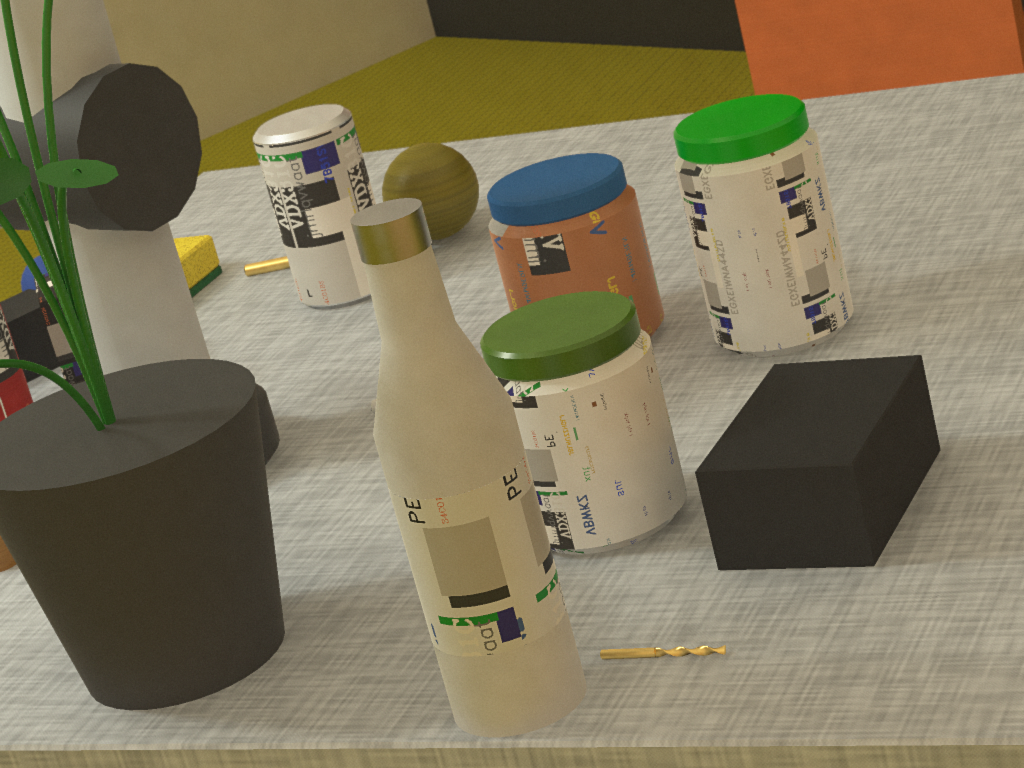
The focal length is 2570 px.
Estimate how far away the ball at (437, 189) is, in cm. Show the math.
Actual span ≈ 6.4 cm
Edges: (396, 157), (471, 216)
Span in the image = √((471 − 396)² + (216 − 157)²) = 95 px
Distance from the camera = focal length × actual span / span in the image = 2570 × 6.4 / 95 = 173.1 cm
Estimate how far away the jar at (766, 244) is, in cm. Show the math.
Actual span ≈ 14.5 cm
Edges: (734, 99), (790, 352)
Span in the image = √((790 − 734)² + (352 − 99)²) = 259 px
Distance from the camera = focal length × actual span / span in the image = 2570 × 14.5 / 259 = 143.9 cm
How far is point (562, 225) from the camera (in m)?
1.450
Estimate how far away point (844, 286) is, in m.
1.428
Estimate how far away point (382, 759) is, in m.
1.124
